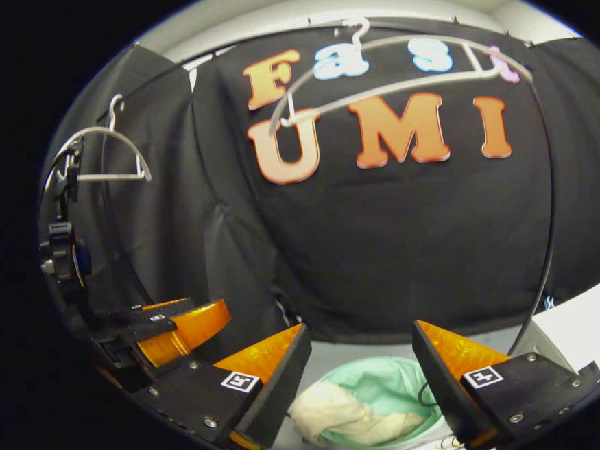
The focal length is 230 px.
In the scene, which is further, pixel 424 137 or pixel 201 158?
pixel 201 158

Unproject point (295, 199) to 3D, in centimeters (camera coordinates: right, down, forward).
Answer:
(-1.9, -11.6, 90.2)

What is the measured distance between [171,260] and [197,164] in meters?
0.491

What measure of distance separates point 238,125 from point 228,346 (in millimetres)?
1184

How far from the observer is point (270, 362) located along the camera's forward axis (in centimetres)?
10.5

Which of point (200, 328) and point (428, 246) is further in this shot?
point (428, 246)

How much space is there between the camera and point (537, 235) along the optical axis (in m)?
0.557

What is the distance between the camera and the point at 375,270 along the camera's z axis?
0.873 metres

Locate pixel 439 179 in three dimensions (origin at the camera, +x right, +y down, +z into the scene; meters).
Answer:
(0.502, -0.198, 0.672)

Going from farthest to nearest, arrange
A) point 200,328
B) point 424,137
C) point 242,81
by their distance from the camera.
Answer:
point 242,81
point 424,137
point 200,328

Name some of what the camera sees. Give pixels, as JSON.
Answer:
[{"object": "laundry hamper", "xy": [396, 383]}, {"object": "clothes", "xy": [345, 414]}]

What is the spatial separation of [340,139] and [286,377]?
83.0 centimetres

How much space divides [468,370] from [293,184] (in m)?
0.875

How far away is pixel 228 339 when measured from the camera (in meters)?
0.922

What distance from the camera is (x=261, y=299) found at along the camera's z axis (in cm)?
98.6

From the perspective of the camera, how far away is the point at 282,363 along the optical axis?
0.104 metres

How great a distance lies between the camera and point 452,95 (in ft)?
1.800

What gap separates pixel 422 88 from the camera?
1.904 ft
